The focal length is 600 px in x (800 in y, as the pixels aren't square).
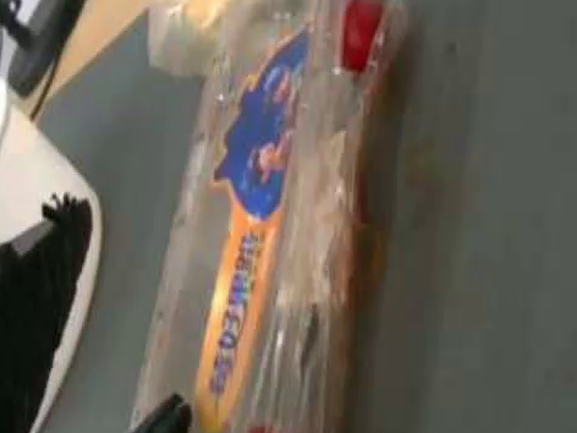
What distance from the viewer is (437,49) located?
24.9 centimetres

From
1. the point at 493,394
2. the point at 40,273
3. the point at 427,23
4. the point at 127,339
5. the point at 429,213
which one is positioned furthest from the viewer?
the point at 127,339

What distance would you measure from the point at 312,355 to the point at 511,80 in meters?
0.10

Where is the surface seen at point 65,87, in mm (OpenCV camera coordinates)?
(-252, -109, 672)

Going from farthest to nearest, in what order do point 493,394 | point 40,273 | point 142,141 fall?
point 142,141 → point 493,394 → point 40,273

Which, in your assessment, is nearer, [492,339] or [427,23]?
[492,339]

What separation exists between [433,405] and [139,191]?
0.911 ft

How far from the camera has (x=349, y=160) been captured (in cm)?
21.4

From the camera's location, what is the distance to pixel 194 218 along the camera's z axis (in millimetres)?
256

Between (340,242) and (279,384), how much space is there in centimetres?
4.3

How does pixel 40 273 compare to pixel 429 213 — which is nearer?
pixel 40 273

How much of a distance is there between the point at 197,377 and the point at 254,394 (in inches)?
1.42

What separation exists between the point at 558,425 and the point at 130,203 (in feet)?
1.06

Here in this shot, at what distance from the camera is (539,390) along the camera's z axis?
0.547 feet

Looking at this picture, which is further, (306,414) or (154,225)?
(154,225)

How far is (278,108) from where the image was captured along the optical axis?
23.9 cm

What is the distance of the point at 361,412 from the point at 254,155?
8.6 centimetres

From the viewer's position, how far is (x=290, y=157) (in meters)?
0.22

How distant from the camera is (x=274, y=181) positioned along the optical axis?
0.735ft

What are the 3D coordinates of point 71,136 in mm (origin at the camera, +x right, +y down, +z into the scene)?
(-211, -59, 580)

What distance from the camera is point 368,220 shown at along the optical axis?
241mm

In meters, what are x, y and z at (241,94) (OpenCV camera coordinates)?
(-0.021, -0.040, 0.262)

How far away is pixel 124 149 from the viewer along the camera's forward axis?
1.528ft
